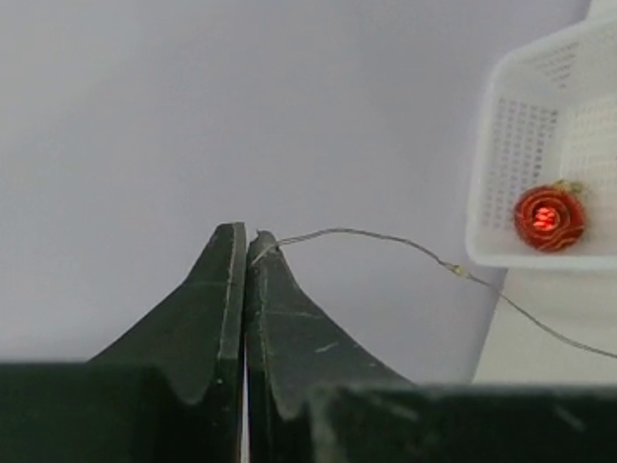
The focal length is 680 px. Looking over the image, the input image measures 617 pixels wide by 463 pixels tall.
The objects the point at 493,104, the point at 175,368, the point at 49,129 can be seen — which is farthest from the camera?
the point at 493,104

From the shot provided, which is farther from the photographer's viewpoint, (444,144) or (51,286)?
(444,144)

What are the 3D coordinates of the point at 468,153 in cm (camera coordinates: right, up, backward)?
(20.0, 10.0, -87.1)

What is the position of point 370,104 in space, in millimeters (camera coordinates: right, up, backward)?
(72, 152, -808)

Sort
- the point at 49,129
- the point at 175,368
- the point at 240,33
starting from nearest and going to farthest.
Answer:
the point at 175,368, the point at 49,129, the point at 240,33

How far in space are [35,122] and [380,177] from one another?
0.405 m

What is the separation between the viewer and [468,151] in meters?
0.871

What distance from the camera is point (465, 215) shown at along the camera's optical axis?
88.8 cm

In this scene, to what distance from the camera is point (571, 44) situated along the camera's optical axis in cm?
76.8

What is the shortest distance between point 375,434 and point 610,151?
0.843 m

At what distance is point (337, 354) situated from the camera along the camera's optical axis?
8.4 cm

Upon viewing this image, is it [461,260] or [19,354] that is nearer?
[19,354]

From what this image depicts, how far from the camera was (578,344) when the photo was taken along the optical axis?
0.797 meters

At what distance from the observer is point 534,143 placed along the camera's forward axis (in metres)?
0.869

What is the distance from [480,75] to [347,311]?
13.27 inches

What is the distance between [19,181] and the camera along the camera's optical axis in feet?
2.229

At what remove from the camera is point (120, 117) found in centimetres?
70.4

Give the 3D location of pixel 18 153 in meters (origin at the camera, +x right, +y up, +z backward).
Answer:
(-0.302, 0.080, -0.673)

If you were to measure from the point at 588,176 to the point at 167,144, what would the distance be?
0.490m

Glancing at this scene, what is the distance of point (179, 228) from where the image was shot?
753 mm

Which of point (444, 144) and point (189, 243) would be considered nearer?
point (189, 243)

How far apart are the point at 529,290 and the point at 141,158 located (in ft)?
1.647

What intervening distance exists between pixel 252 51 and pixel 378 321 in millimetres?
369
